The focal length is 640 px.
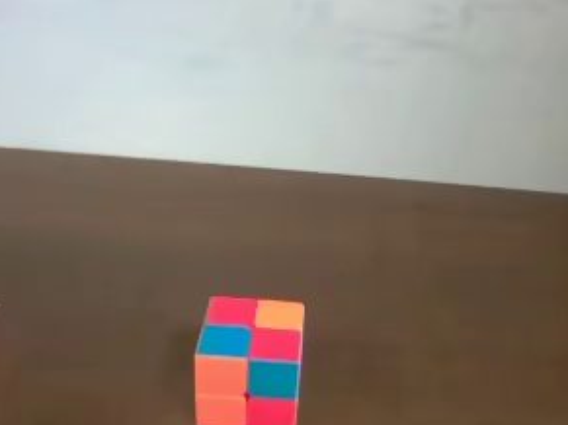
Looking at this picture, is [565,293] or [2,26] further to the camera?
[2,26]

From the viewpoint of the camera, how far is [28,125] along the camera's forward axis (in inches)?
24.74

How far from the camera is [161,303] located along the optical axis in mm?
419

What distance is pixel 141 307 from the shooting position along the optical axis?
16.34 inches

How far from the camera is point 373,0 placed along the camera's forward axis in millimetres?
557

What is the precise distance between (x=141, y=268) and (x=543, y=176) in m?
0.404

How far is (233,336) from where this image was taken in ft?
1.030

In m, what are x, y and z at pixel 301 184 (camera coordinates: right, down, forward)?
(0.018, -0.026, 0.604)

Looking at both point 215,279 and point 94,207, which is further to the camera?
point 94,207

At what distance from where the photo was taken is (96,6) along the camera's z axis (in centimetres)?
57.4

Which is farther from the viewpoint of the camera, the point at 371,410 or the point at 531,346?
the point at 531,346

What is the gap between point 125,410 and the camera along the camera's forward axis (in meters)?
0.332

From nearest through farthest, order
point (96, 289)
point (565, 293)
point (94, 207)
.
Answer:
point (96, 289), point (565, 293), point (94, 207)

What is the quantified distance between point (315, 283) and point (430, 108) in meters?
0.238

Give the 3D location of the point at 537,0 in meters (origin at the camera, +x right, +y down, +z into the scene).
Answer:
(0.221, -0.184, 0.546)

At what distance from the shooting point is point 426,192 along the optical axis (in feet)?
2.002

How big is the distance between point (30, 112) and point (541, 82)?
48.1cm

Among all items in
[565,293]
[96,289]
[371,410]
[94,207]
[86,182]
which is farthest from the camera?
[86,182]

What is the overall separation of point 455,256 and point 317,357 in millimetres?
177

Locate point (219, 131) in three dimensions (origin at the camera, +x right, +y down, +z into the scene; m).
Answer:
(-0.060, -0.077, 0.620)

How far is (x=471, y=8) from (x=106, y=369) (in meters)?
0.423

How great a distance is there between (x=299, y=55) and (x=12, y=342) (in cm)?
34.6

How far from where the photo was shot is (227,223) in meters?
0.525
